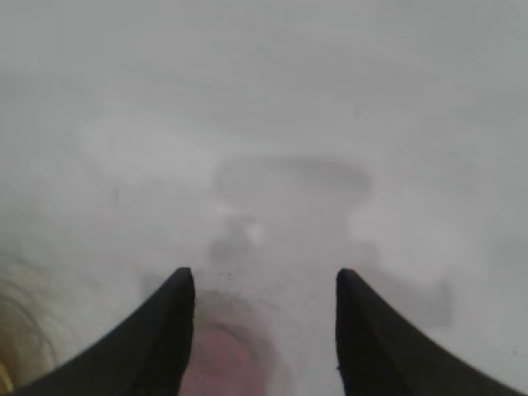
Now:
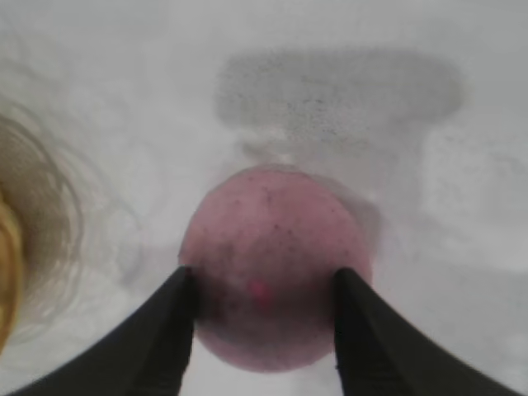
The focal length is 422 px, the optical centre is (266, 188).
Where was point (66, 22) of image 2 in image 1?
[54, 226]
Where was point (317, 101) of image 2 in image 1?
[231, 274]
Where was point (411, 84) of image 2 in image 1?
[290, 261]
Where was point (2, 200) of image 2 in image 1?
out of view
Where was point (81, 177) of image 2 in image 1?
[60, 339]
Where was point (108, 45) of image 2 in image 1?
[85, 241]
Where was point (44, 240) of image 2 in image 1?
out of view
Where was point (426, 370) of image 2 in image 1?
on the gripper
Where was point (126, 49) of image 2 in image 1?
[98, 243]
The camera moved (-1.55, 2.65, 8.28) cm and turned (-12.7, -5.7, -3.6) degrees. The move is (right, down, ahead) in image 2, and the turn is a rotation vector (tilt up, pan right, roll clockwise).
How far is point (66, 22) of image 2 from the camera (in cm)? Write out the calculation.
Match in image 1: (54, 226)
Lens distortion: small
With the camera's turn undone = (54, 226) rotated by (12.7, 5.7, 3.6) degrees = (104, 121)
Parallax in y = 121 - 22 = 99 px
Pixels from centre = 121 - 188 = -67 px
Depth = (focal length * move down - pixels from centre * move ahead) / parallax = (422 * 2.65 - (-67) * 8.28) / 99 = (1118.3 - (-554.76)) / 99 = 1673.06 / 99 = 16.9 cm
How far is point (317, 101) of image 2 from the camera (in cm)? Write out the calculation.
Match in image 1: (231, 274)
Lens distortion: small
With the camera's turn undone = (231, 274) rotated by (12.7, 5.7, 3.6) degrees = (271, 178)
Parallax in y = 178 - 101 = 77 px
Pixels from centre = 178 - 188 = -10 px
Depth = (focal length * move down - pixels from centre * move ahead) / parallax = (422 * 2.65 - (-10) * 8.28) / 77 = (1118.3 - (-82.8)) / 77 = 1201.1 / 77 = 15.6 cm
